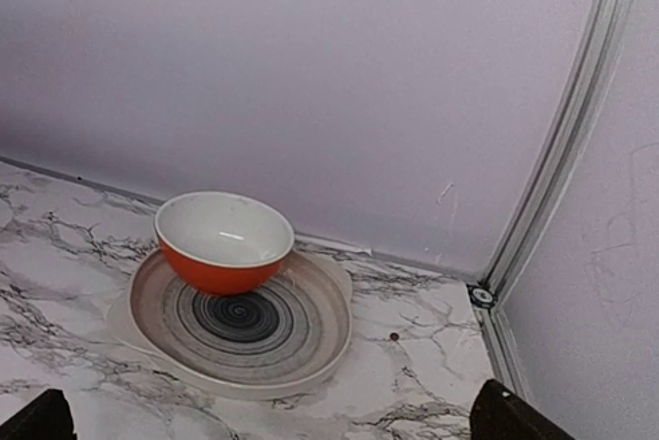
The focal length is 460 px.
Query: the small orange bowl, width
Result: 11.0 centimetres.
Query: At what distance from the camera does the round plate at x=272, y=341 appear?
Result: 35.2 centimetres.
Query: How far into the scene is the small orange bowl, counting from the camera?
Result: 41.8 centimetres.
